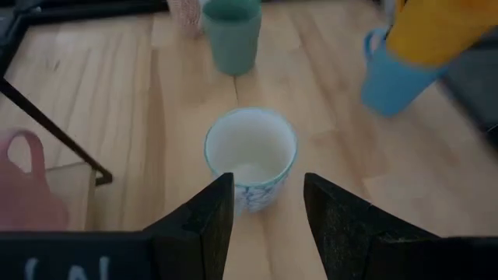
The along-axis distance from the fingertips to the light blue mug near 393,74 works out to 23 cm.
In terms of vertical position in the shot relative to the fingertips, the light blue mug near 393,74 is further up.
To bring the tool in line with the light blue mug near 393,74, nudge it right.
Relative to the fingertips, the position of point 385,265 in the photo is lower.
